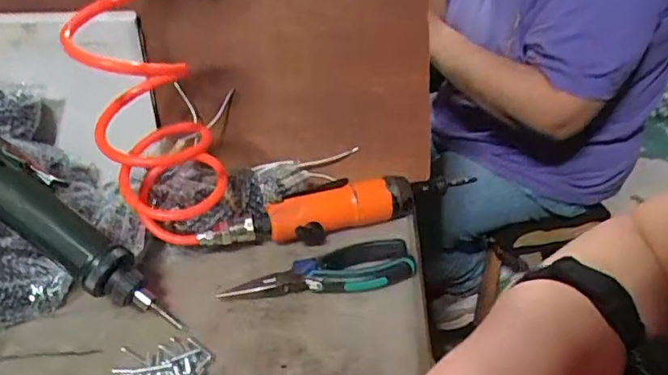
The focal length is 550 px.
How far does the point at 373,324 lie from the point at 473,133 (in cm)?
65.3

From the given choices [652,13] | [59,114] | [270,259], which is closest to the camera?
[270,259]

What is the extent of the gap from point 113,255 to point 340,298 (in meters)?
0.176

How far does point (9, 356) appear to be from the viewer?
0.404 meters

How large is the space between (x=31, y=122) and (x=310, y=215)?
0.949 ft

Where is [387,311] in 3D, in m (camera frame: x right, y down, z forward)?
(0.041, 0.095, 0.418)

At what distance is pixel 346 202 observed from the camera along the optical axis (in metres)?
0.506

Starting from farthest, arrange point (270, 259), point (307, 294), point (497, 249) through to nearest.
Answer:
point (497, 249) → point (270, 259) → point (307, 294)

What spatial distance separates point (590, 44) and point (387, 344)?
55.0cm

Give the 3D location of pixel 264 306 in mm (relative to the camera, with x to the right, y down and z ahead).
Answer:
(-54, 93, 427)

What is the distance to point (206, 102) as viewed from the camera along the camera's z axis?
1.806ft

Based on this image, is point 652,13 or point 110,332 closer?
point 110,332

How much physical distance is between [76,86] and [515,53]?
2.076 ft

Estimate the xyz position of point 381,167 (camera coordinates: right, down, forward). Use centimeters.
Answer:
(5.4, -2.2, 62.8)

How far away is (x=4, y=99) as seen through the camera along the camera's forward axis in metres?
0.516

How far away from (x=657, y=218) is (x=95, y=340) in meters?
0.391

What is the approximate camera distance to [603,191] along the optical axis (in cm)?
100.2

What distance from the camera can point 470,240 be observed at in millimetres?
1025

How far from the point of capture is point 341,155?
587 mm

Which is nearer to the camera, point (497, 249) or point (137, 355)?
point (137, 355)

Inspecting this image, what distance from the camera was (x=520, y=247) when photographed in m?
1.036

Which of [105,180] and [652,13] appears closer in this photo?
[105,180]

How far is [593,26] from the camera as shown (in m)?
0.738
